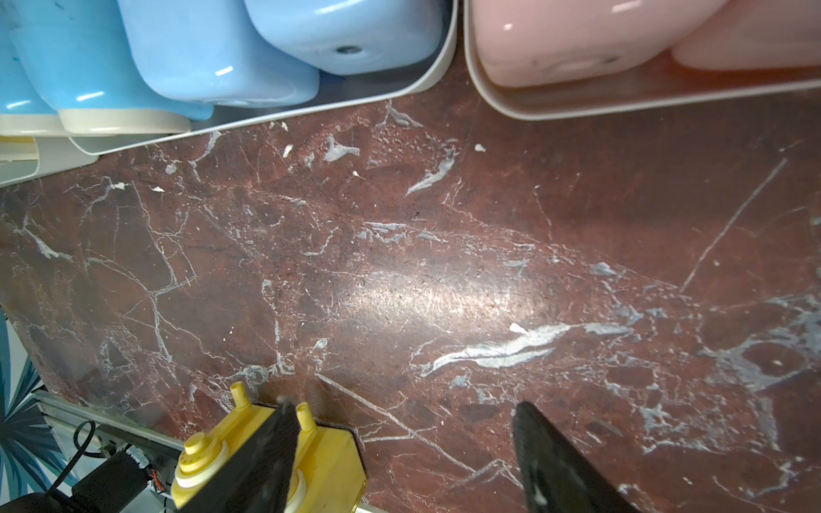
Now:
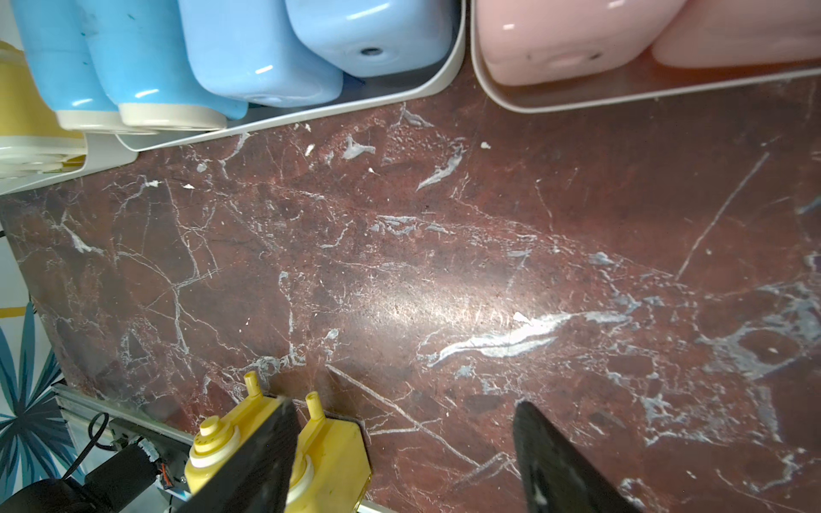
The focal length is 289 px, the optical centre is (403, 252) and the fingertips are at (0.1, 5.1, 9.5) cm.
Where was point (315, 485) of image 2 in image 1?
[308, 500]
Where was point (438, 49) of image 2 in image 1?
[426, 45]
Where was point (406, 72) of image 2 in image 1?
[391, 69]
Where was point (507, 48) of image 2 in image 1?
[509, 51]
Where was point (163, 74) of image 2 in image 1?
[106, 74]
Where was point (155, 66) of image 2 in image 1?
[96, 65]
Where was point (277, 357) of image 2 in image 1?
[264, 366]
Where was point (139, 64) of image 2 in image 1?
[76, 64]
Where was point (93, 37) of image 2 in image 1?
[15, 31]
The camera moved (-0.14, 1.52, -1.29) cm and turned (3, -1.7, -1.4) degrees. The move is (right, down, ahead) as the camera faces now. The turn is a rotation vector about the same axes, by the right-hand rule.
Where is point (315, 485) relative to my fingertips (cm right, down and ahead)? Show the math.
Match in image 1: (308, 500)
Lens distortion: small
Without the rotation = (308, 500) rotated by (-3, 1.7, 1.4) degrees = (307, 522)
Parallax in y = 522 - 485 = 37 px
Pixels from centre = 522 - 252 = 270 px
Depth = (focal length × move down - pixels from centre × move ahead) / parallax = (289 × 1.52 - 270 × (-1.29)) / 37 = (439.28 - (-348.3)) / 37 = 787.58 / 37 = 21.3 cm
Right of the camera ≈ -6.5 cm
Down from the camera ≈ 16.1 cm
From the fingertips = (right, down, depth) - fingertips = (-6.5, 16.1, 21.3) - (0.1, 5.1, 9.5) = (-6.6, 11.0, 11.8) cm
Between the fingers? no
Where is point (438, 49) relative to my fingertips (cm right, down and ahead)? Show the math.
Match in image 1: (426, 45)
Lens distortion: small
Without the rotation = (426, 45) rotated by (-3, 1.7, 1.4) degrees = (438, 67)
Parallax in y = 67 - 49 = 18 px
Pixels from centre = 67 - 252 = -185 px
Depth = (focal length × move down - pixels from centre × move ahead) / parallax = (289 × 1.52 - (-185) × (-1.29)) / 18 = (439.28 - 238.65) / 18 = 200.63 / 18 = 11.1 cm
Right of the camera ≈ 1.3 cm
Down from the camera ≈ -7.3 cm
From the fingertips = (right, down, depth) - fingertips = (1.3, -7.3, 11.1) - (0.1, 5.1, 9.5) = (1.2, -12.4, 1.6) cm
Between the fingers? no
